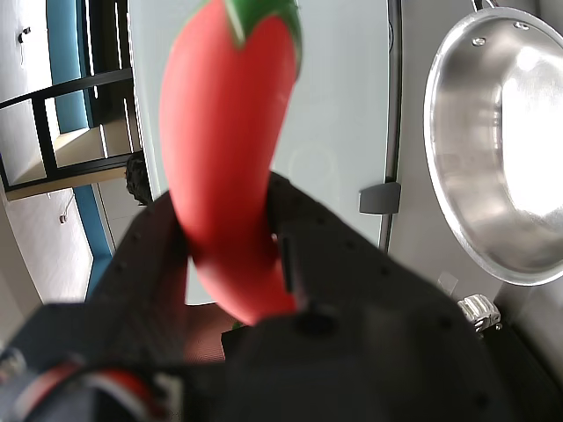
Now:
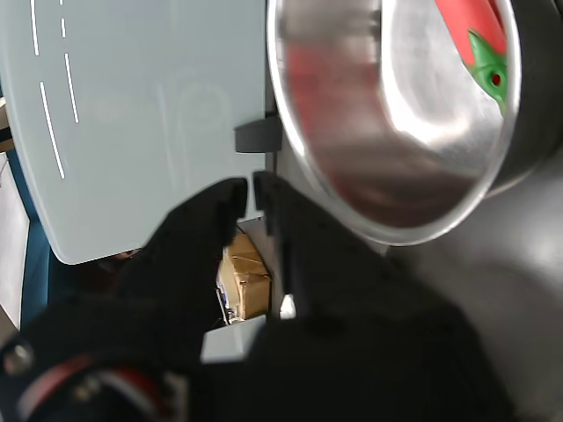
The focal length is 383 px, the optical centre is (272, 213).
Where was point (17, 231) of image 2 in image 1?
[80, 266]
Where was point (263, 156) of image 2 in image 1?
[380, 217]
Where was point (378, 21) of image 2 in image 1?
[500, 114]
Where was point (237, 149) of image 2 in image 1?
[360, 210]
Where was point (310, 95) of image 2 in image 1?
[454, 173]
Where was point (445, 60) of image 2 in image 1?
[549, 148]
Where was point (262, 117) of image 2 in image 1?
[383, 182]
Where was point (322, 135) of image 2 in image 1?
[463, 206]
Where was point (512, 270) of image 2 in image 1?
out of view
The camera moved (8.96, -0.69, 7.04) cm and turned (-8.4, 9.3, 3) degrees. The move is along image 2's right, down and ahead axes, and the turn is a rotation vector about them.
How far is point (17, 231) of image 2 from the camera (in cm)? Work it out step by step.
In image 1: (80, 266)
Lens distortion: too large to triangulate
Depth by eye ≈ 338.7 cm
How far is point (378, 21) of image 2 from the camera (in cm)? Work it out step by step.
In image 1: (500, 114)
Lens distortion: too large to triangulate
Depth by eye ≈ 26.9 cm
